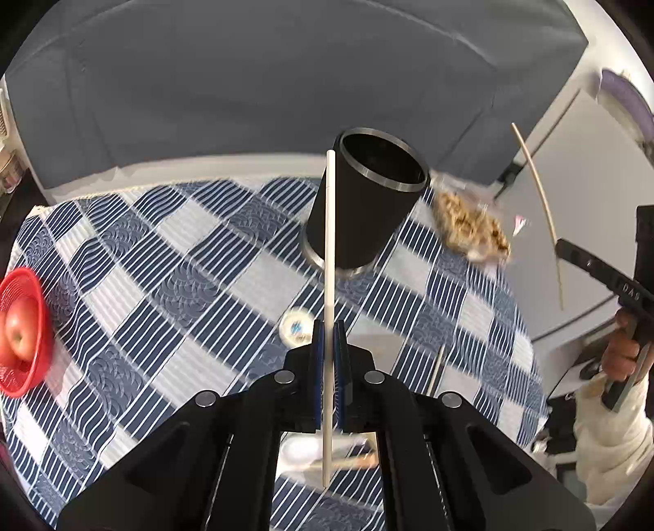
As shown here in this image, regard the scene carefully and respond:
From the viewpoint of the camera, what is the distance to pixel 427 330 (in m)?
0.33

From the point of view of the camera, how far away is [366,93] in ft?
1.12

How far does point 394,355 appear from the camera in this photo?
0.972ft

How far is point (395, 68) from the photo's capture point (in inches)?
11.78

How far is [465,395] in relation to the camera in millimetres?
288

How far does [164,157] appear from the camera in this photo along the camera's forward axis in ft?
1.15

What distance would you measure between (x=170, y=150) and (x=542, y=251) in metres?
0.92

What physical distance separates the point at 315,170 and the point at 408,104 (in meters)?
0.21

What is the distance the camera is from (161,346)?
22.7cm

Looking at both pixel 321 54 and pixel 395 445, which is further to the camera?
pixel 321 54

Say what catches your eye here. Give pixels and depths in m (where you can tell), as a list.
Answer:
- black cylindrical holder (364,204): 0.232 m
- red basket (25,286)
- white chopstick (330,229)

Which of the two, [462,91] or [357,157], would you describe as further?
[462,91]

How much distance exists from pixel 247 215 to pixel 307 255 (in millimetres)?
108

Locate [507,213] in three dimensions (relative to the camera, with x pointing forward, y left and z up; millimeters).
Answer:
(638, -576, 167)

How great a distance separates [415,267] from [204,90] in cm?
42.6

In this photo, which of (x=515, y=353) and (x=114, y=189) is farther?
(x=515, y=353)

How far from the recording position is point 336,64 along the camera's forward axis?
0.29 meters

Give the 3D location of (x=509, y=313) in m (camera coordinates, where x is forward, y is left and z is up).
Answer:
(0.392, -0.360, -0.095)
